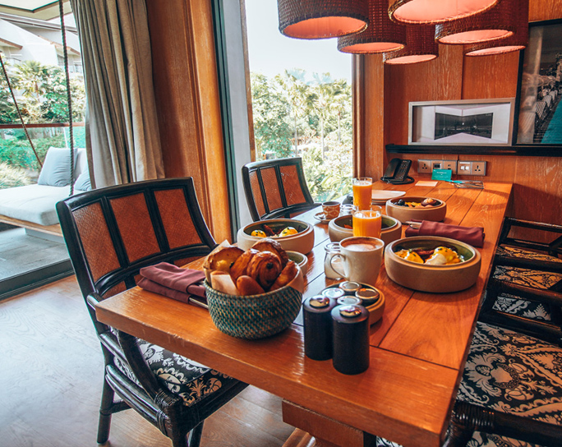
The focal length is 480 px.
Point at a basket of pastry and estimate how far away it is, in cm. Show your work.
Position in the image: (252, 289)
Opposite edges: (204, 265), (297, 311)
Size in pixels = sqrt((297 - 204)**2 + (311 - 265)**2) = 104 px
True size ~ 22.2 cm
Depth = focal length * true size / size in pixels = 480 * 22.2 / 104 = 102.5 cm
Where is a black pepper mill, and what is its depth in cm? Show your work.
Position in the image: (350, 338)
Opposite edges: (349, 306), (352, 373)
Size in pixels = sqrt((352 - 349)**2 + (373 - 306)**2) = 67 px
True size ~ 12.7 cm
Depth = focal length * true size / size in pixels = 480 * 12.7 / 67 = 91.0 cm
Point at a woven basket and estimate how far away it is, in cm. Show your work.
Position in the image: (253, 311)
Opposite edges: (210, 313), (298, 311)
Size in pixels = sqrt((298 - 210)**2 + (313 - 311)**2) = 88 px
True size ~ 18.4 cm
Depth = focal length * true size / size in pixels = 480 * 18.4 / 88 = 100.4 cm
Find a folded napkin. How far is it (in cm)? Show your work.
Position in the image: (449, 232)
Opposite edges: (407, 228), (485, 236)
Size in pixels = sqrt((485 - 407)**2 + (236 - 228)**2) = 78 px
True size ~ 25.3 cm
Depth = focal length * true size / size in pixels = 480 * 25.3 / 78 = 155.7 cm
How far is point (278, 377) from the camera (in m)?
0.95
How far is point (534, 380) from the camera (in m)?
1.35
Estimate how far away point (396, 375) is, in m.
0.93
